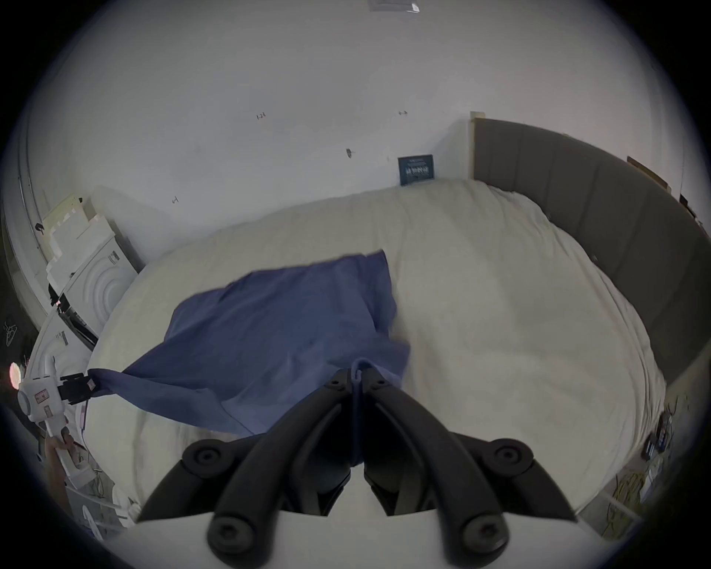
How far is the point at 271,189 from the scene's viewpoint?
89.5 cm

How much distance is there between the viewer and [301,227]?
70.4 centimetres

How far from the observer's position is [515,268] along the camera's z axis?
1.202 ft

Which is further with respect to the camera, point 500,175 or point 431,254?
point 500,175

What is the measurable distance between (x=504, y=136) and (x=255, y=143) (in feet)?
3.361

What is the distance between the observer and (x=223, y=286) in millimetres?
529

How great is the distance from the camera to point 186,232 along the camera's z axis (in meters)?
0.961

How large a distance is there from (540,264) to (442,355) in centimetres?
32.7

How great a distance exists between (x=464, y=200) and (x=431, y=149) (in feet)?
1.360

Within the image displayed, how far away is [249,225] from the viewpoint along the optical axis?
33.97 inches

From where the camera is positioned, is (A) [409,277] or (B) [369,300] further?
(A) [409,277]

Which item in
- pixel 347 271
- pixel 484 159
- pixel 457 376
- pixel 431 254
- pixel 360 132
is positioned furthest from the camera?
pixel 360 132

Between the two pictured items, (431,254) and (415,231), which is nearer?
(431,254)

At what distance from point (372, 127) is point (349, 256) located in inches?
27.40

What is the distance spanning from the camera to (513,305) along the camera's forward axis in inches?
12.39

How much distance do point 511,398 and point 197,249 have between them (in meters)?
1.181

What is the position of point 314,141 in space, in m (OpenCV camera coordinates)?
(-0.178, -0.630, 0.777)

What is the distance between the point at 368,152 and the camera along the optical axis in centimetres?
83.5

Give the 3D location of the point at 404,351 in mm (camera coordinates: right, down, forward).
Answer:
(73, 101, 301)

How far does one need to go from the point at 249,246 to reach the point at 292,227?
0.171 metres

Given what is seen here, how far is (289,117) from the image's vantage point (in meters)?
0.688

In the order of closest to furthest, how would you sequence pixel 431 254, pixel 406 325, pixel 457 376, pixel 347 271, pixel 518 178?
pixel 457 376 → pixel 406 325 → pixel 347 271 → pixel 431 254 → pixel 518 178

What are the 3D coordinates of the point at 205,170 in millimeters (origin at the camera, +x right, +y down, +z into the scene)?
(-745, -564, 769)
